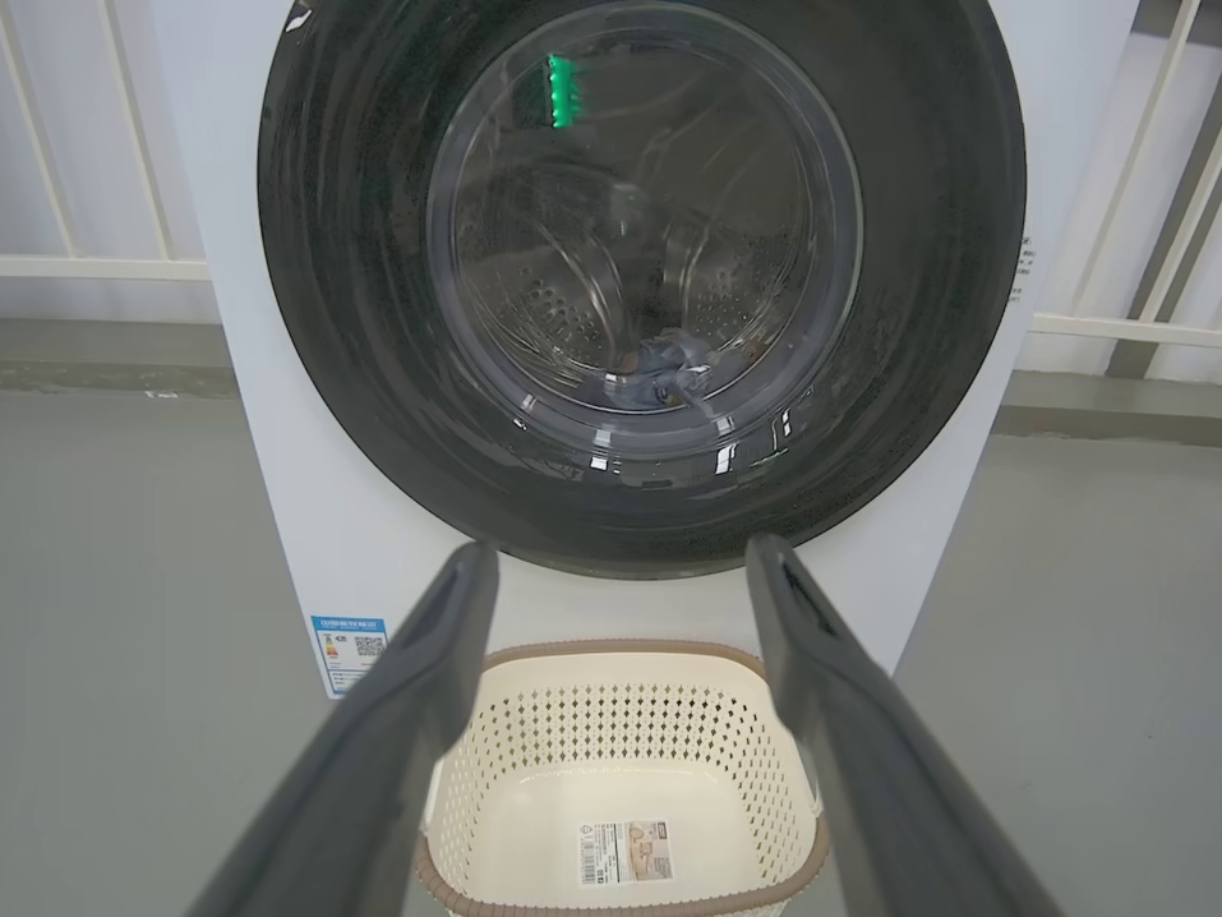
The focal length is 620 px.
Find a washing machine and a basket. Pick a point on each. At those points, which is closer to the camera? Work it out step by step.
Washing machine: pixel (633, 238), depth ≈ 43.4 cm
Basket: pixel (622, 802), depth ≈ 54.8 cm
Comparison: 43.4 < 54.8
Closer: washing machine
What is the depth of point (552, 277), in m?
0.443
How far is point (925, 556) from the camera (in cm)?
54.0
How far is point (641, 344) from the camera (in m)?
0.472
